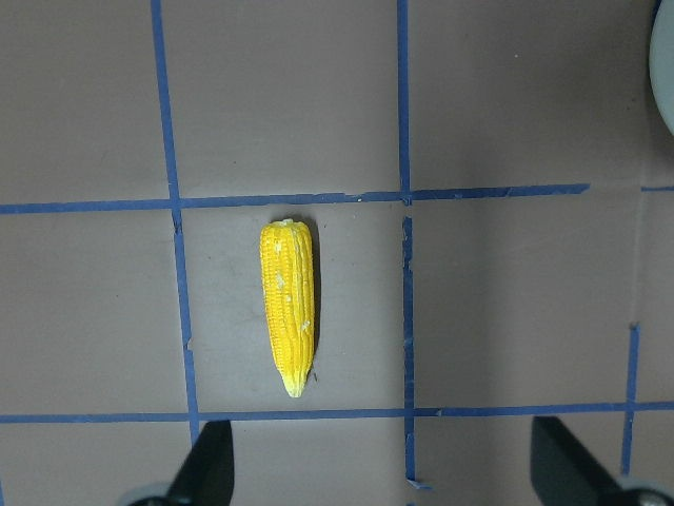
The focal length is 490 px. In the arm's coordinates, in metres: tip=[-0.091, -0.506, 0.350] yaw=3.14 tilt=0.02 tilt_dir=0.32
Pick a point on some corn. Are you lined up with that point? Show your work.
Corn: at (284, 239)
Spot straight below the gripper: (361, 269)
Gap right in the image ≈ -0.073 m
Gap up in the image ≈ 0.037 m
Image right, in the arm's axes = (cos(yaw), sin(yaw)) = (cos(3.14), sin(3.14)) = (-1.000, 0.002)
Image up, in the arm's axes = (-sin(yaw), cos(yaw)) = (-0.002, -1.000)
Move = gap right × image right + gap up × image up = -0.073 × (-1.000, 0.002) + 0.037 × (-0.002, -1.000) = (0.073, -0.037) m
New position = tip + move = (-0.091, -0.506) + (0.073, -0.037) = (-0.018, -0.543) m
Length of the move = √(0.073² + (-0.037)²) = 0.082 m
Lined up (within 0.02 m)? 0.082 ≥ 0.02, so no
